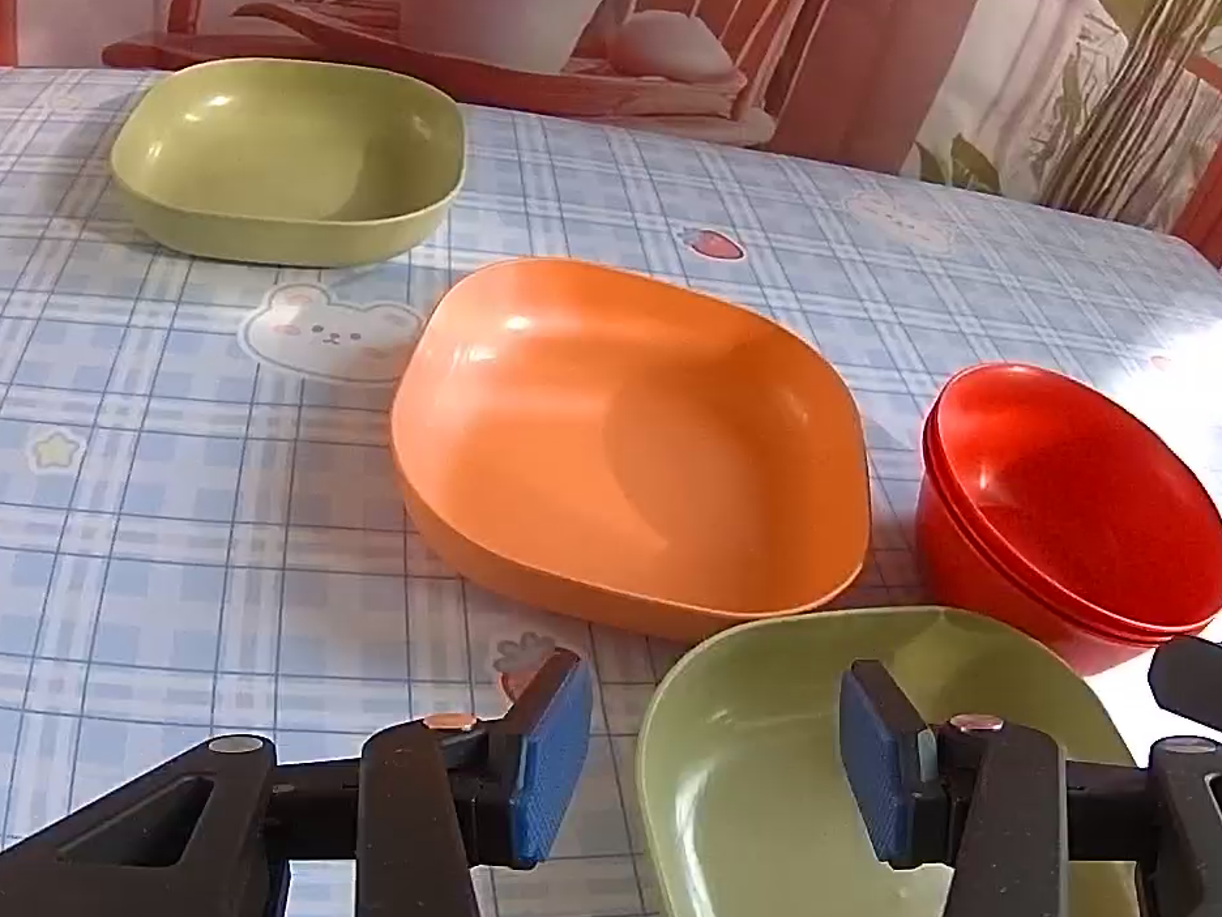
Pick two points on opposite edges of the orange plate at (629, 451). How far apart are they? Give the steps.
Real size ≈ 14.8 cm
Opposite edges: (397, 393), (869, 510)
Size in pixels = √((869 − 397)² + (510 − 393)²) = 486 px
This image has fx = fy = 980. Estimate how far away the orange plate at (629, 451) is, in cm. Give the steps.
Depth = focal length × real size ÷ size in pixels = 980 × 14.8 ÷ 486 = 29.8 cm
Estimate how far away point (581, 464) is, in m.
0.32
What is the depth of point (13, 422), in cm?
25.2
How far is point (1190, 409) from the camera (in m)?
0.49
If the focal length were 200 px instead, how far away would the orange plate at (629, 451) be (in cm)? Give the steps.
Depth = focal length × real size ÷ size in pixels = 200 × 14.8 ÷ 486 = 6.1 cm
